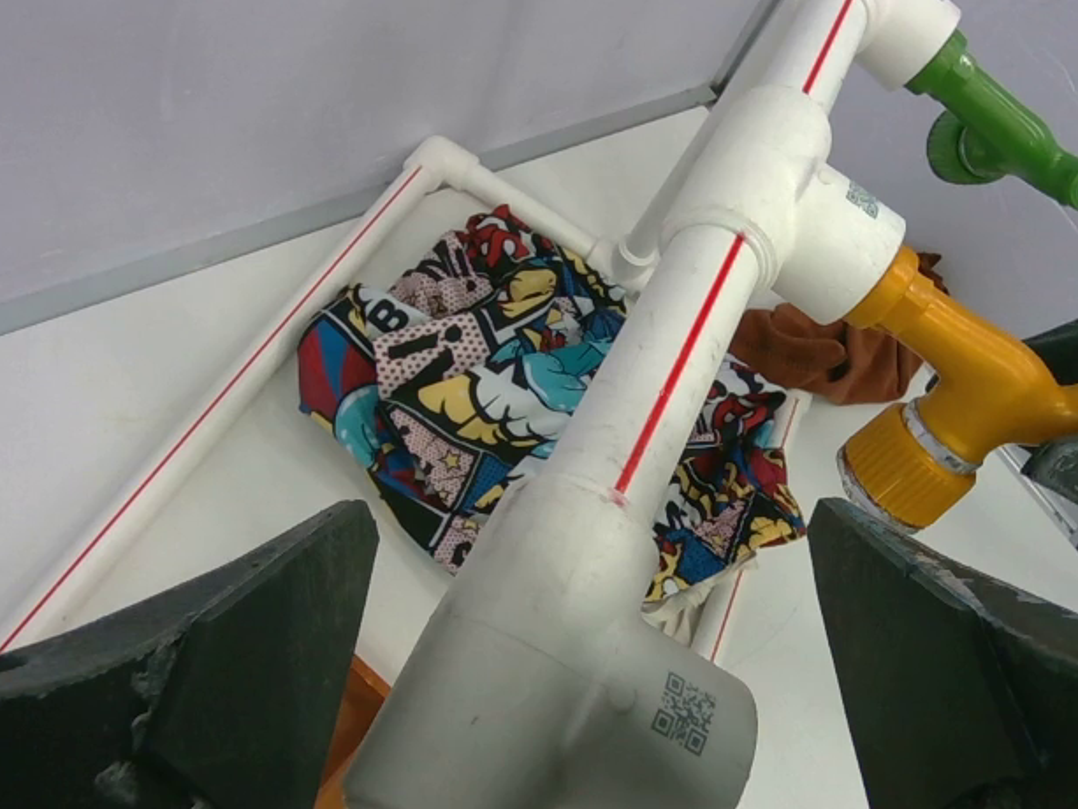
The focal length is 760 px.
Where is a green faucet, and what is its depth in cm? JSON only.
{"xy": [990, 141], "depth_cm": 31.8}
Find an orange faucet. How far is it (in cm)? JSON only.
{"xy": [996, 405], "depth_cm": 22.8}
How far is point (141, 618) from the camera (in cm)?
8.9
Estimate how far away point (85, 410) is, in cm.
48.6
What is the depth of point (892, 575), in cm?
10.8
